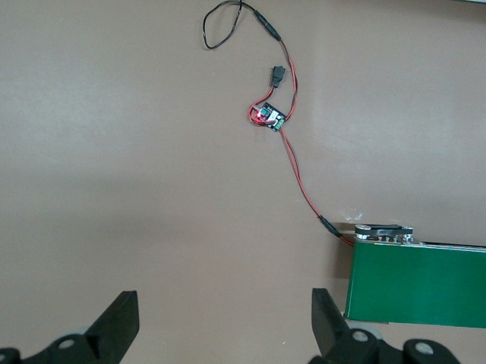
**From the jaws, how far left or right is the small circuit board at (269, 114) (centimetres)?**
right: 5.4

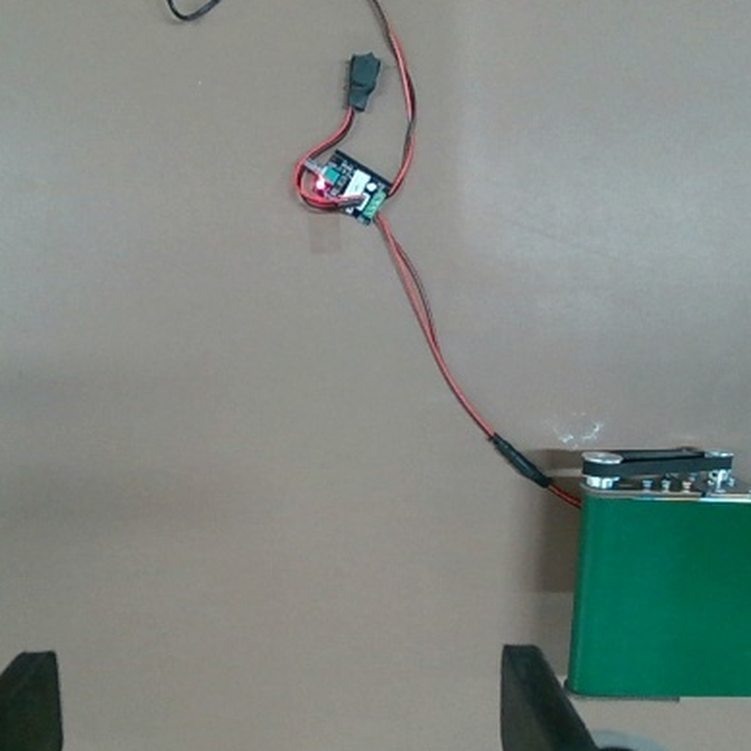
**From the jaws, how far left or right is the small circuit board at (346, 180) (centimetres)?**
right: 2.0

